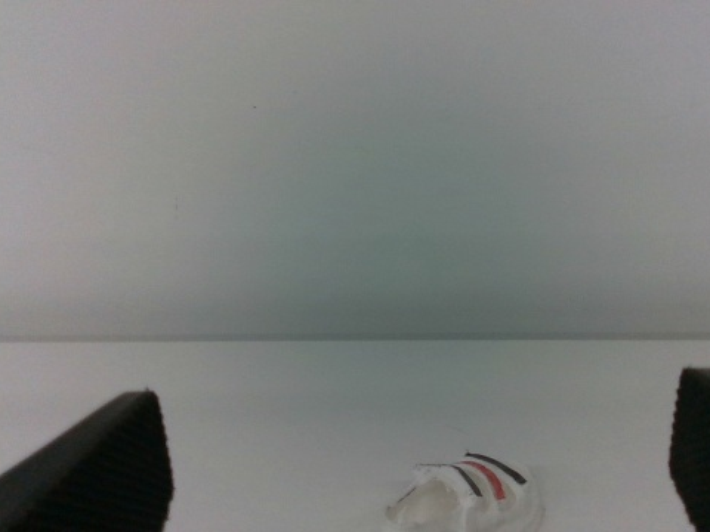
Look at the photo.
What's the camera depth reading for point (361,336), in centimetres? Reply in plain English. Answer: I'd estimate 70cm.
What's the camera depth reading for the shoe located at (465,488), in centimetres? Reply in plain English. Answer: I'd estimate 37cm.
What's the camera depth reading for point (92,379), in centimetres? Reply in plain English. Answer: I'd estimate 58cm.
What's the camera depth reading for point (135,191), in centimetres? Reply in plain English. Answer: I'd estimate 65cm.
What's the camera depth reading for point (172,222), in centimetres? Reply in plain English. Answer: I'd estimate 67cm.
What's the camera depth reading for point (401,288), in centimetres? Reply in plain English. Answer: I'd estimate 68cm.
Measure how far point (444,24) and point (172,222) are from each other. [centimetres] Reply in plain English. Answer: Close to 32cm.
